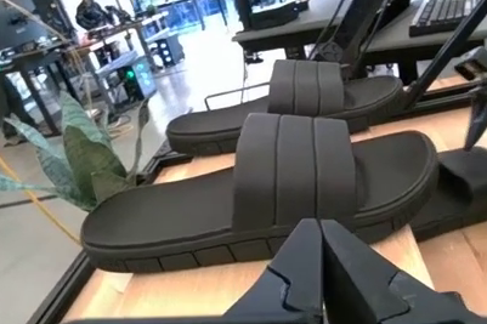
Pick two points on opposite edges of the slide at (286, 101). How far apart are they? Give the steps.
Physical span: about 26.5 cm
Edges: (173, 120), (400, 82)
Span in pixels = sqrt((400 - 173)^2 + (120 - 82)^2) = 230 px
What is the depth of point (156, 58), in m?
5.012
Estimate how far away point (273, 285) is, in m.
0.068
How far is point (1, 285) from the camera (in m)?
2.118
